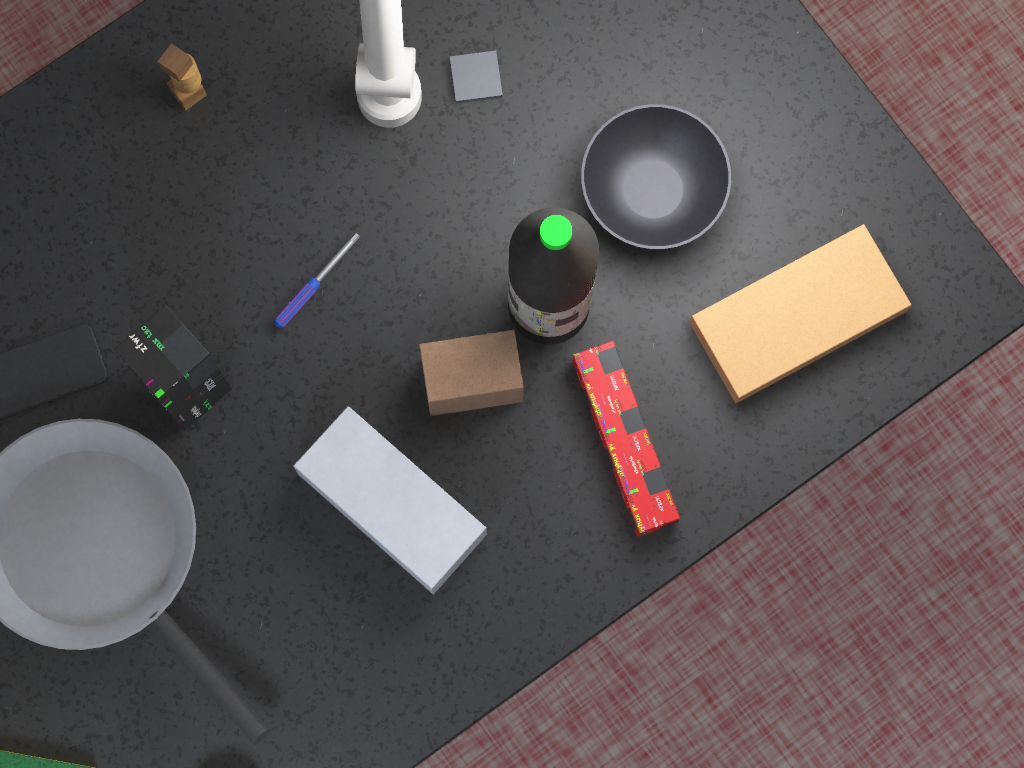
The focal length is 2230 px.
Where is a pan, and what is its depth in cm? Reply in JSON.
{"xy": [100, 546], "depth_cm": 233.4}
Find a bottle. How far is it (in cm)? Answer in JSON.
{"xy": [551, 274], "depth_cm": 213.0}
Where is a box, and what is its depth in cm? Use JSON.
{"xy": [472, 372], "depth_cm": 229.1}
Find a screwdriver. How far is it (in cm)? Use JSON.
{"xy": [309, 288], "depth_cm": 237.7}
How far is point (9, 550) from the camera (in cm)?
233.3
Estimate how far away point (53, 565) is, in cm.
233.0
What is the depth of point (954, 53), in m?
3.18
